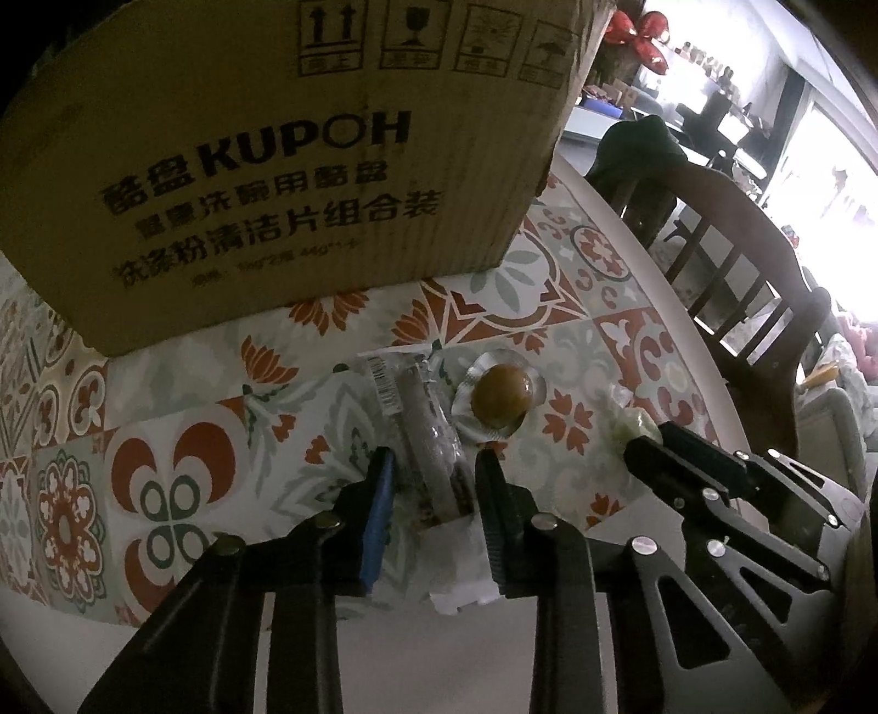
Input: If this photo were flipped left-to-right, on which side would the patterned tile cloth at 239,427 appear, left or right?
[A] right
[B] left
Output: A
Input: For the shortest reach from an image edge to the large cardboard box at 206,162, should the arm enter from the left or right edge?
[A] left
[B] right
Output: A
